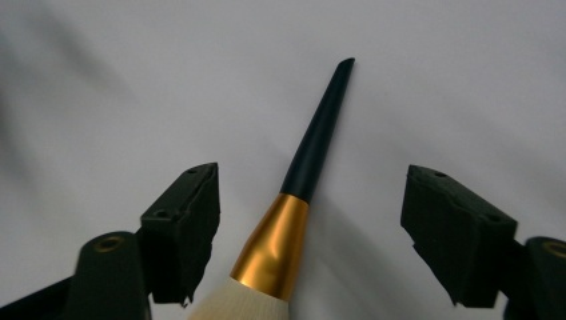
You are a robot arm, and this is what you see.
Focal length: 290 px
<question>Tell me the distance from the viewpoint to the gold ferrule at [272, 246].</question>
<answer>13.4 centimeters</answer>
<question>Compute the depth of the spot at [228, 72] in camera coordinates.</question>
<answer>20.0 centimeters</answer>
<question>Could you check which is nearer to the camera, the spot at [313, 150] or the spot at [479, 244]?</question>
<answer>the spot at [479, 244]</answer>
